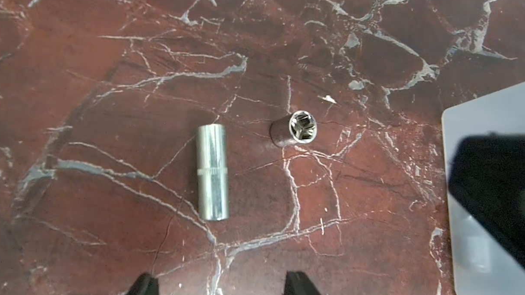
Input: For an observer opposite the camera and looking at it, does the short socket at (296, 130) appear to the right of the long socket at (212, 173)? Answer in JSON.
Output: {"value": "no"}
Input: If a finger tracing straight across the picture must touch the long socket at (212, 173) before the short socket at (296, 130), does it start from the right or left? Answer in JSON.
Output: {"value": "left"}
